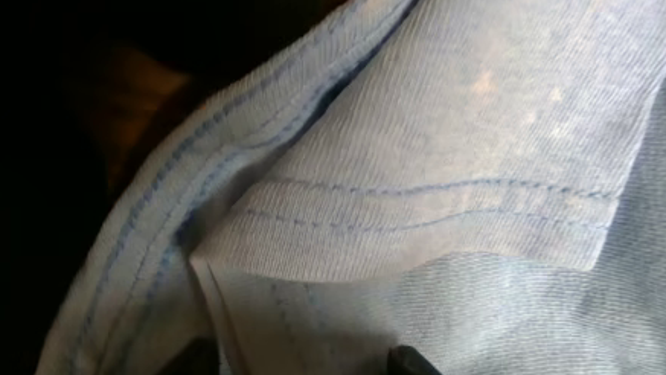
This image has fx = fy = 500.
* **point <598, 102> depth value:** 8.9 cm
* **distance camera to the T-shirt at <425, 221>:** 8.7 cm
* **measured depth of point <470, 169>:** 8.8 cm
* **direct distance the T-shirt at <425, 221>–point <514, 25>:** 3.5 cm
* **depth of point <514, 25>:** 7.9 cm
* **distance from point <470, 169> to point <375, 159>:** 1.8 cm
